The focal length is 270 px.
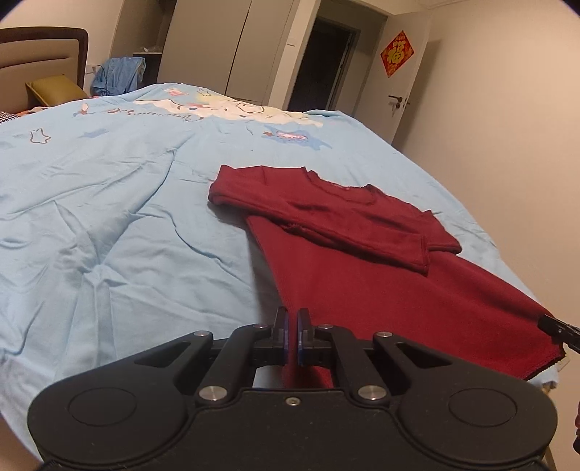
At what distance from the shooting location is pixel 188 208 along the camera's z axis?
365 mm

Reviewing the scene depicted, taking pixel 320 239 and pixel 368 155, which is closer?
pixel 320 239

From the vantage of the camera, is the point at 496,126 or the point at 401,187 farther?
the point at 496,126

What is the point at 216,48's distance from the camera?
2.202 m

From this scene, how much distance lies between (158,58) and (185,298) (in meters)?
3.265

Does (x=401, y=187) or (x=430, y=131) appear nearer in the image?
(x=401, y=187)

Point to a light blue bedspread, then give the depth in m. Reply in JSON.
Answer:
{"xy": [109, 203], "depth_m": 0.298}

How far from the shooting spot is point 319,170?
670mm

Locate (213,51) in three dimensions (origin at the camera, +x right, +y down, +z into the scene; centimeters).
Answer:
(-85.2, -206.7, 221.9)

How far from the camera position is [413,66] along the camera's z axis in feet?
6.140

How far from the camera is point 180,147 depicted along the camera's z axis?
1.855ft

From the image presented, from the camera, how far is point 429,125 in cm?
217.3

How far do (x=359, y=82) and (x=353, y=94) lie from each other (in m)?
0.235

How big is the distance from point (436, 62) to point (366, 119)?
1.044 metres

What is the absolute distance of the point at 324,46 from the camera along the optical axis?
3511 millimetres

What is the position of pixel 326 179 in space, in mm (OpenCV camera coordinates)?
(75, -160, 630)

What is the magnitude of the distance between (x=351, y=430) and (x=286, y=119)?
1.365m

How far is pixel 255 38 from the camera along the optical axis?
220.3 cm
